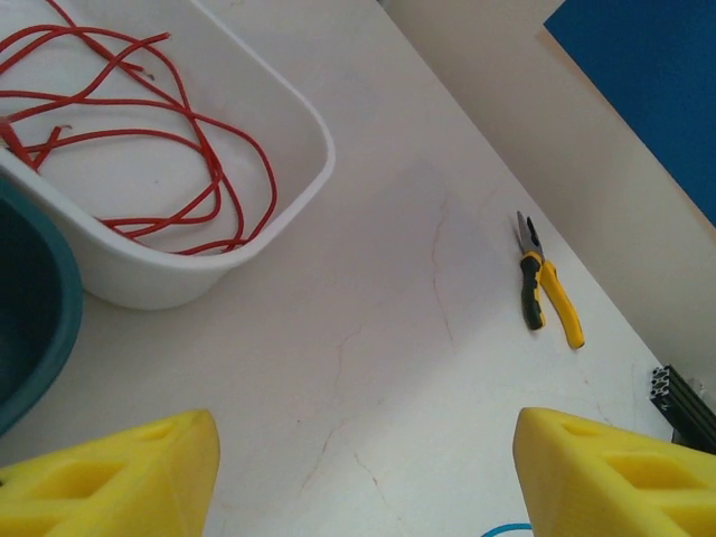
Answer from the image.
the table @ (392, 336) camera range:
12 inches
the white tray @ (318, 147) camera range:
10 inches
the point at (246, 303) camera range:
10 inches
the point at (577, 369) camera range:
16 inches
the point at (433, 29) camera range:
26 inches
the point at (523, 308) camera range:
16 inches
